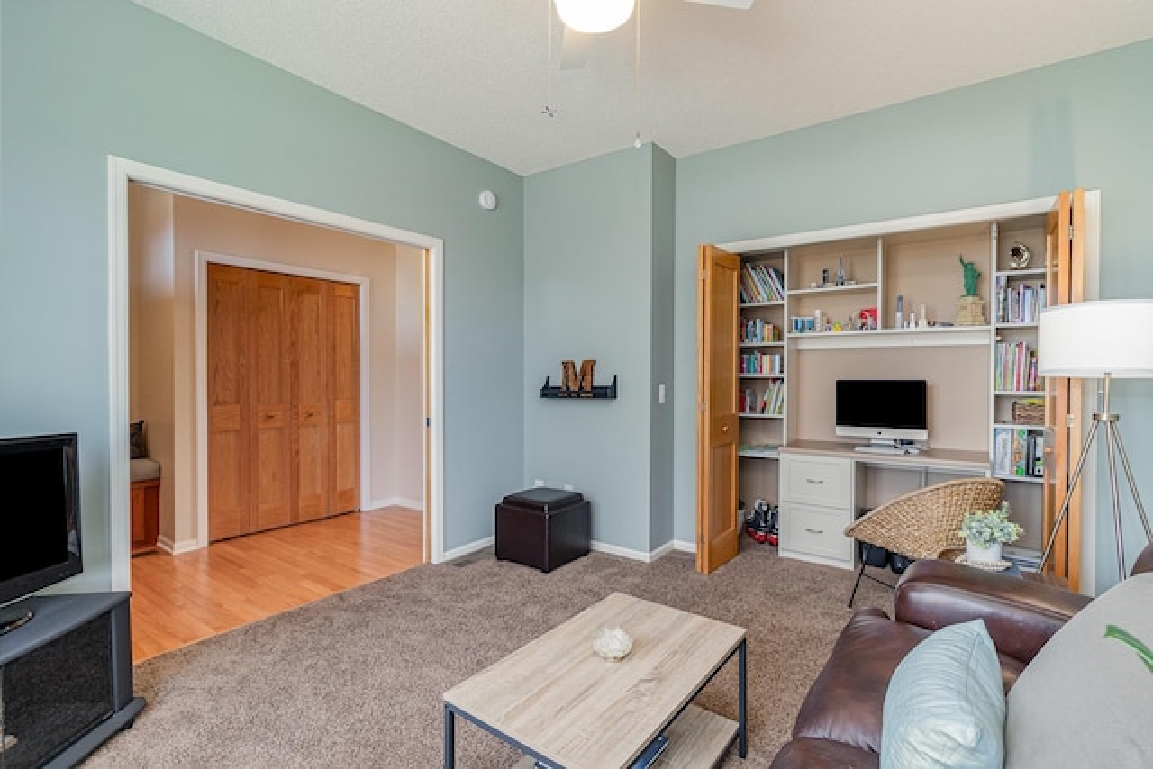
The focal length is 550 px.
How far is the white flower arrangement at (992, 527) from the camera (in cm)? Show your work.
Opposite edges: (960, 530), (1023, 530)
Real span ≈ 27.8 cm
Span in pixels = 1023 - 960 = 63 px
Depth = focal length · real span / span in pixels = 550 · 27.8 / 63 = 242.7 cm
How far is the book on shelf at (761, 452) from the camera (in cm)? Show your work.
Opposite edges: (738, 450), (779, 451)
Real span ≈ 29.6 cm
Span in pixels = √((779 - 738)² + (451 - 450)²) = 41 px
Depth = focal length · real span / span in pixels = 550 · 29.6 / 41 = 397.1 cm
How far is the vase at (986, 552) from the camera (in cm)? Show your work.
Opposite edges: (965, 551), (1002, 554)
Real span ≈ 16.4 cm
Span in pixels = √((1002 - 965)² + (554 - 551)²) = 37 px
Depth = focal length · real span / span in pixels = 550 · 16.4 / 37 = 243.8 cm
